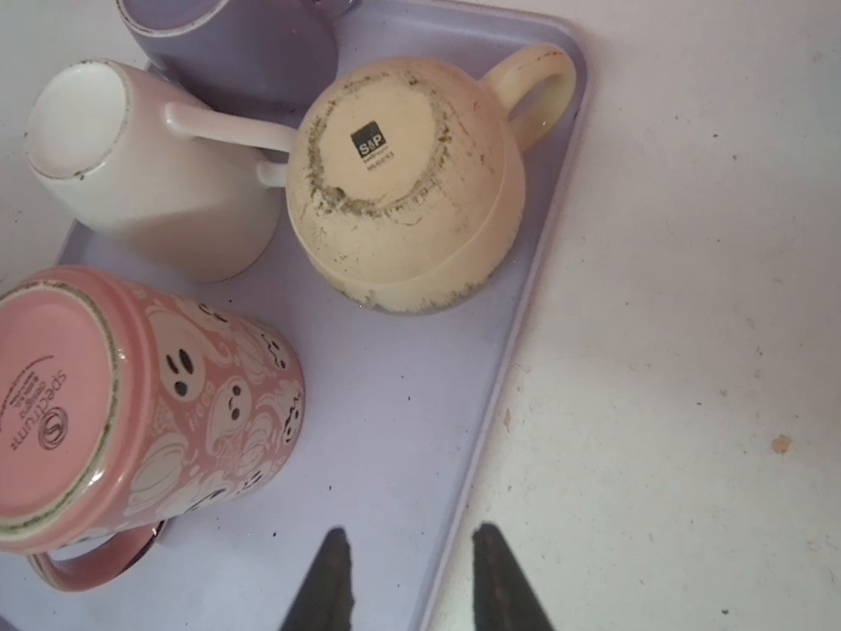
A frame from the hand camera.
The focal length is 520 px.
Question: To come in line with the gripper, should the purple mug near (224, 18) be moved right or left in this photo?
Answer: right

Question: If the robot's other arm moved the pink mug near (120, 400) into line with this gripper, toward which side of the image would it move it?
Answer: right

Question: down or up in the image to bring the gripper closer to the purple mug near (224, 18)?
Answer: up

